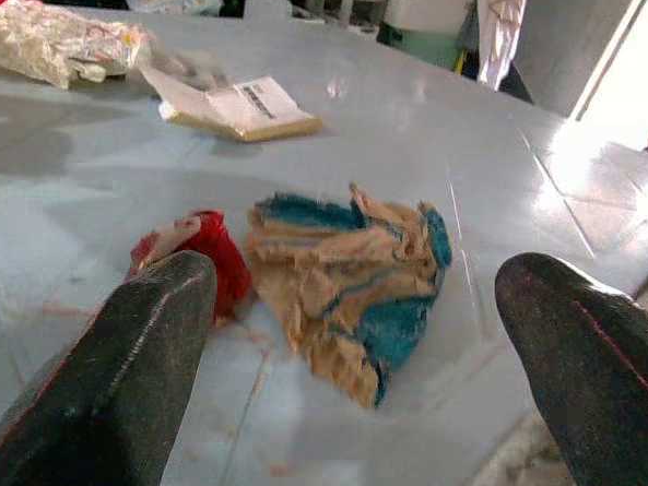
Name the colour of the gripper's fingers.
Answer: Black
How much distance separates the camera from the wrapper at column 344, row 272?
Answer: about 8.1 inches
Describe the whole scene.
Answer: Two dark gripper fingers reach over a shiny, pale tiled surface with crumpled pieces of litter on it. A brown and teal crumpled piece lies between the fingers, with a red one beside the left finger. Farther back are a torn-looking white and tan packet and some crinkled, pale plastic, with bright light coming in at the right.
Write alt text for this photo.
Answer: A gripper's two dark fingers hover around crumpled scraps on a glossy tiled surface.
